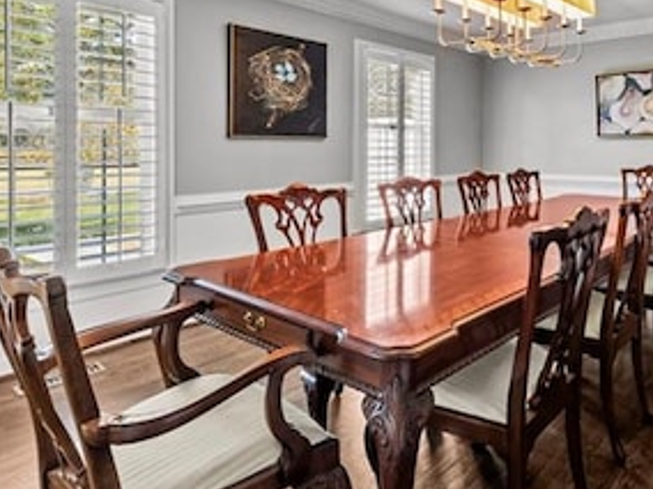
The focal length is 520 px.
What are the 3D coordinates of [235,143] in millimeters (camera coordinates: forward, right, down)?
(4164, -590, -778)

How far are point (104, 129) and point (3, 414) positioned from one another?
153cm

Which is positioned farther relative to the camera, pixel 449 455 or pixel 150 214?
pixel 150 214

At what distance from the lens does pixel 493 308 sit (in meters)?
1.44

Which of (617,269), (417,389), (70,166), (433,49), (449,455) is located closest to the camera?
(417,389)

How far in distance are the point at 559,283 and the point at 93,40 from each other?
124 inches

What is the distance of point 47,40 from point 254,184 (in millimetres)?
1532

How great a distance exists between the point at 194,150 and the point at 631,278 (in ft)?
9.94

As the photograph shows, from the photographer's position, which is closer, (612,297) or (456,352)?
(456,352)

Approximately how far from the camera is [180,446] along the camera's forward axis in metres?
1.53

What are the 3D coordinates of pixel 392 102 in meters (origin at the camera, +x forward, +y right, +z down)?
(5.03, 0.67, -1.41)

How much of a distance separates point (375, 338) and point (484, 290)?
456 mm

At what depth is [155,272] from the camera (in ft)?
13.1

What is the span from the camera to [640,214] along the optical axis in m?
1.84

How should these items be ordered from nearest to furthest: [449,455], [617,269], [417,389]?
[417,389], [617,269], [449,455]

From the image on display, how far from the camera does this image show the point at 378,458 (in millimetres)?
1339

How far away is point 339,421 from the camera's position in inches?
102

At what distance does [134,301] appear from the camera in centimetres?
396

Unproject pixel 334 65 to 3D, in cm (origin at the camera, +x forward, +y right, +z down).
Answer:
(455, 10, -157)

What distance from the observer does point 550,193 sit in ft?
18.0

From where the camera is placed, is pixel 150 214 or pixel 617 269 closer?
pixel 617 269

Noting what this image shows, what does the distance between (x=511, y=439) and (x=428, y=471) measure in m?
0.77

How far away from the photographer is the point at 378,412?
1317 millimetres
